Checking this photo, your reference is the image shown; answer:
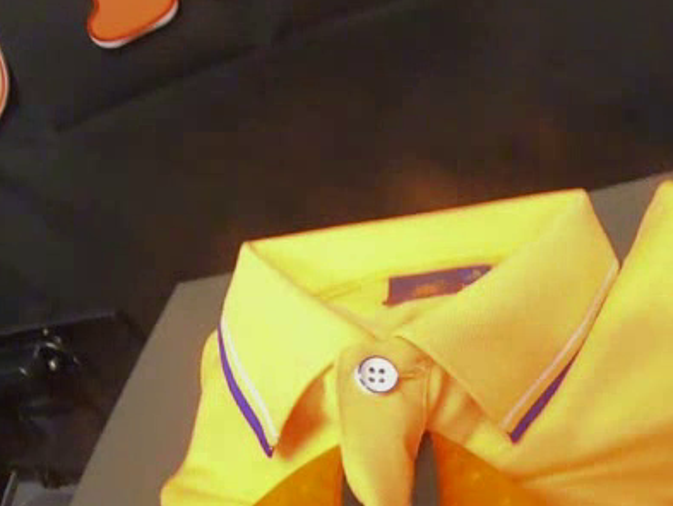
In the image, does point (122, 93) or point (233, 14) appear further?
point (122, 93)

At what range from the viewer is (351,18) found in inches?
21.34

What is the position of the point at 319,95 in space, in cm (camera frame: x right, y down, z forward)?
(-2.2, -20.3, 61.2)

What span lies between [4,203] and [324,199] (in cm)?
53.2

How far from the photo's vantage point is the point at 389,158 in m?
0.663

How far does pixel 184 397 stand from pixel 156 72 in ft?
1.601

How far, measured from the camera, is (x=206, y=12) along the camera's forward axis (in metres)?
0.550

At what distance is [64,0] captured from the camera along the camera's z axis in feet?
1.783

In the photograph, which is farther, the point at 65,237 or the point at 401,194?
the point at 65,237

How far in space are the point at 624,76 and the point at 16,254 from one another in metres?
0.981

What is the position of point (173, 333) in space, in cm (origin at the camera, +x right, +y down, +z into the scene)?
(-9.6, 5.5, 31.9)

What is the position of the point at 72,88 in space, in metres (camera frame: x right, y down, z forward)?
(-0.341, -0.232, 0.631)

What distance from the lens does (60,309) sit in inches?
38.63

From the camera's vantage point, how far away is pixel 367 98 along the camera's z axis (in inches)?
23.97

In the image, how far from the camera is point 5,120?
2.222ft

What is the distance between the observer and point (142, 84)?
24.47 inches

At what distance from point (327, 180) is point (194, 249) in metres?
0.251

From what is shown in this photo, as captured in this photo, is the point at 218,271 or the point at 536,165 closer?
the point at 536,165

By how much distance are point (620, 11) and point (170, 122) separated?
1.789 feet

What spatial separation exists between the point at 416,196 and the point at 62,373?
1.559 ft

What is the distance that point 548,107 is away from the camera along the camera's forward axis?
0.585 metres
